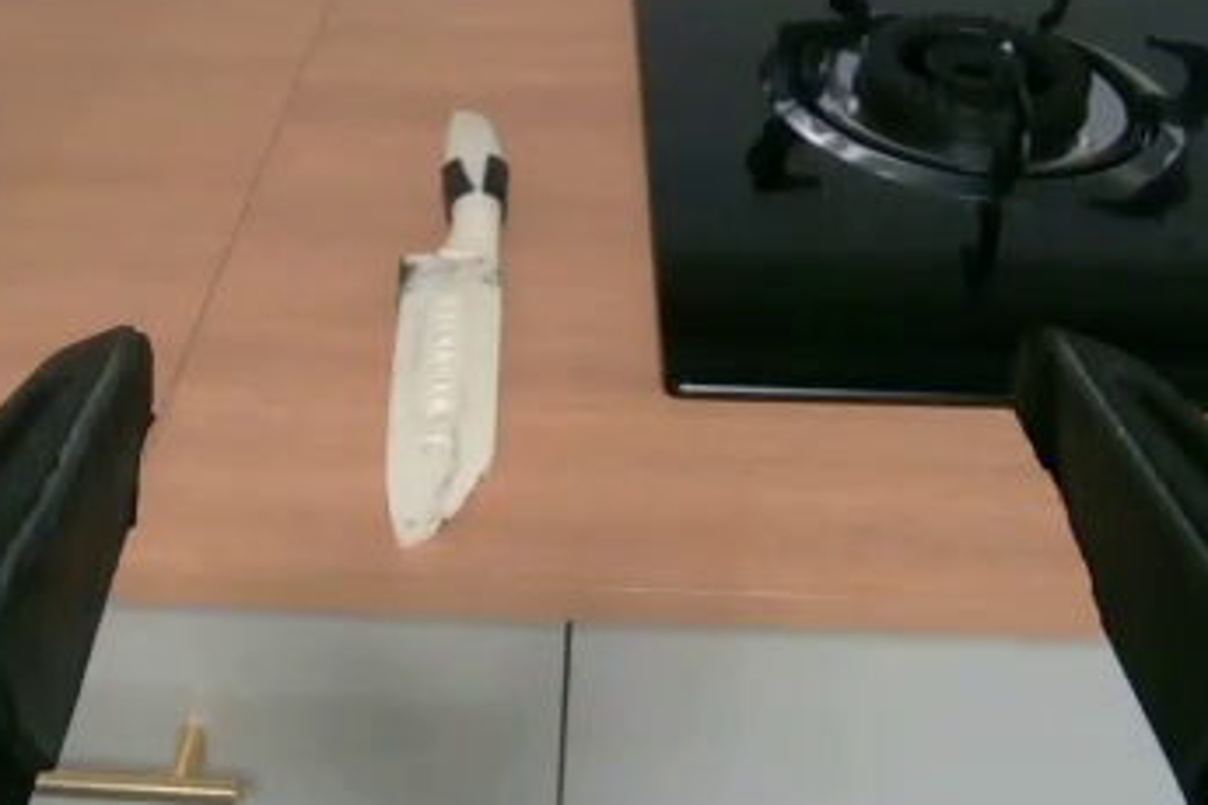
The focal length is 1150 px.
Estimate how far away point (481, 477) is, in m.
0.42
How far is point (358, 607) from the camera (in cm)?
39.0
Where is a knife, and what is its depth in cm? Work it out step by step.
Position in the image: (453, 281)
Edges: (396, 326), (497, 331)
Apparent size = √((497 - 396)² + (331 - 326)²) = 101 px
Actual size ≈ 4.2 cm
Depth = focal length × actual size / apparent size = 1150 × 4.2 / 101 = 47.8 cm
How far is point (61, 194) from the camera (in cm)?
55.6
